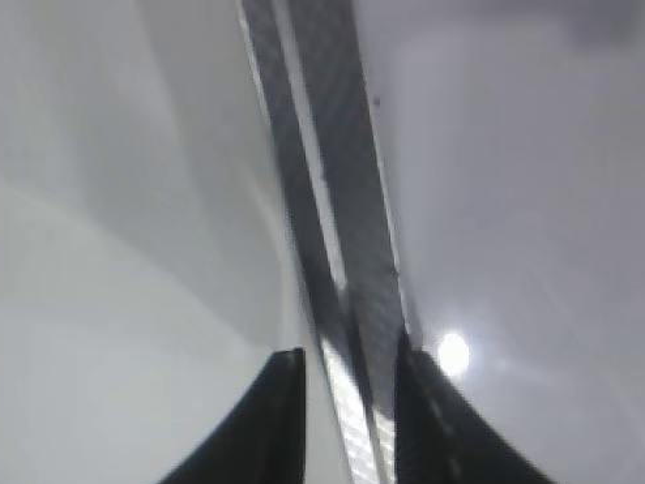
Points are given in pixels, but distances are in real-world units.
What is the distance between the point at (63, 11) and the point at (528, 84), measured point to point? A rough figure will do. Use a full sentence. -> In the real scene, the point at (63, 11) and the point at (528, 84) are separated by 9 centimeters, point to point.
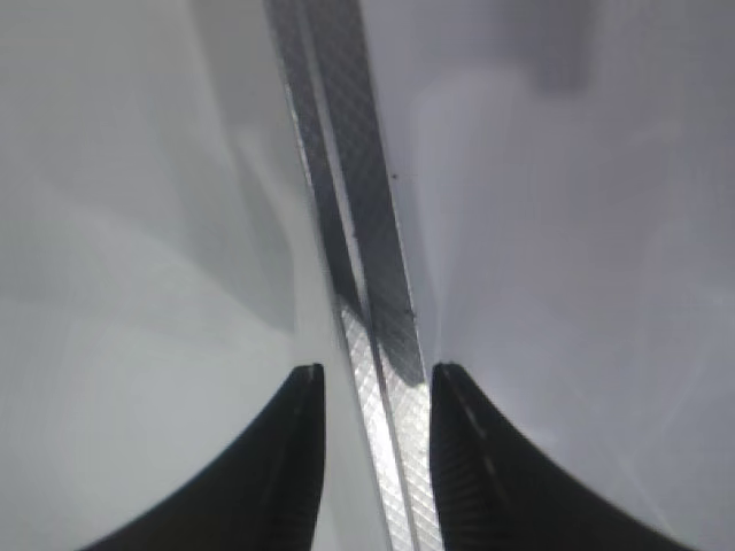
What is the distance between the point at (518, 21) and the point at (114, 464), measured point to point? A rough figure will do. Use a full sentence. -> In the real scene, the point at (518, 21) and the point at (114, 464) are separated by 18 centimeters, point to point.
